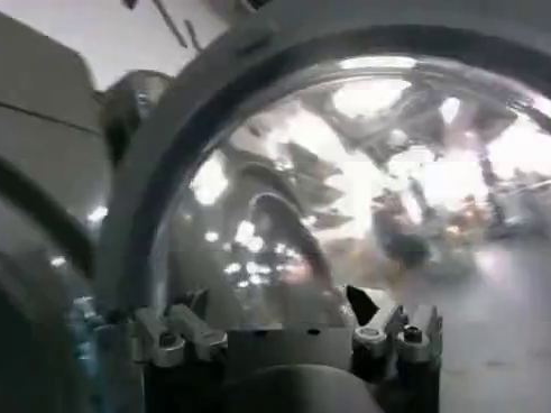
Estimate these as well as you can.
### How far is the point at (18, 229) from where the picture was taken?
approximately 36.3 cm

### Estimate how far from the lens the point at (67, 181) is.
approximately 42.2 cm

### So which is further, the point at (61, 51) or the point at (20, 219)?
the point at (61, 51)

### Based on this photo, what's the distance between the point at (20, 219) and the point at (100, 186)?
approximately 10.9 cm

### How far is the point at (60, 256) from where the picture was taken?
approximately 38.4 cm

